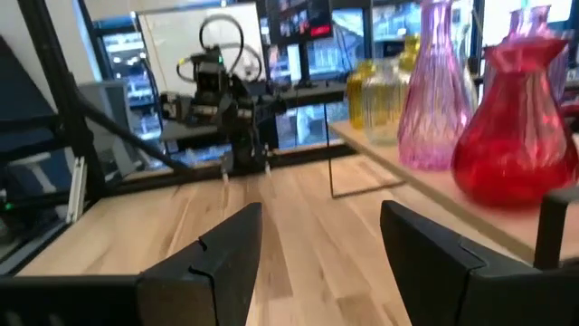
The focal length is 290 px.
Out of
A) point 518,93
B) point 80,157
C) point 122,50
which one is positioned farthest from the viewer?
point 122,50

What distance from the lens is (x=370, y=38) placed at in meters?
3.65

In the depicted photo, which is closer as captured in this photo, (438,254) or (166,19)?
(438,254)

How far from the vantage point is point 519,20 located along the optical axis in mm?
255

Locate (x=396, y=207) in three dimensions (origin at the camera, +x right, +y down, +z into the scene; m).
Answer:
(0.034, 0.015, 0.097)

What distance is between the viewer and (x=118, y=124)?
2.241ft

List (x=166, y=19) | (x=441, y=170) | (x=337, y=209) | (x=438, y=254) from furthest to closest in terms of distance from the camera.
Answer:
1. (x=166, y=19)
2. (x=337, y=209)
3. (x=441, y=170)
4. (x=438, y=254)

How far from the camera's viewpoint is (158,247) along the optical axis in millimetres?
471

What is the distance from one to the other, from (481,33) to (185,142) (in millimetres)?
4161

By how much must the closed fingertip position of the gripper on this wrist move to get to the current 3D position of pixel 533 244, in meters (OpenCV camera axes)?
(0.115, 0.024, 0.044)

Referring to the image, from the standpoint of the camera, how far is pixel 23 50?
8.144 ft

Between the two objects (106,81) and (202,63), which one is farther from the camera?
(106,81)

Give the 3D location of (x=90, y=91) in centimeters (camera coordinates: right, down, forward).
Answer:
(-116.5, -40.5, 164.0)

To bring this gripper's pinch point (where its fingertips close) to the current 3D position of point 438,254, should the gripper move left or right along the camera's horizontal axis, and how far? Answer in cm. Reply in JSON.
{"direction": "right", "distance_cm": 2.3}

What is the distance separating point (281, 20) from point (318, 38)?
0.956ft

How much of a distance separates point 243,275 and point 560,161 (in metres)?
0.20

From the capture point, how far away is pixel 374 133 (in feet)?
1.17

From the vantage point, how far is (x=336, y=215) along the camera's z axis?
0.50m

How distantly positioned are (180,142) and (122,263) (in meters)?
0.69

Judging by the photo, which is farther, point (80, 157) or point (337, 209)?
point (80, 157)

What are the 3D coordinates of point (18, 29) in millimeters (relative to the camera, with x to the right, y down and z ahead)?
(-2322, -1121, 2430)

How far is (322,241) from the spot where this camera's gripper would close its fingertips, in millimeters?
342

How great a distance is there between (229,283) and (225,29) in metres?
3.47

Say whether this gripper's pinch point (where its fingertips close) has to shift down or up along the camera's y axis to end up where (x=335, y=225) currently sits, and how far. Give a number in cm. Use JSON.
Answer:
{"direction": "down", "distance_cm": 8.1}

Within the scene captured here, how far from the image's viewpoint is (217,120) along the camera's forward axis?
0.54 meters

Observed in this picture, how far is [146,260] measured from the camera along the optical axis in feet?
1.45

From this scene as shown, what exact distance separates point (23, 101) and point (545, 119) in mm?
3371
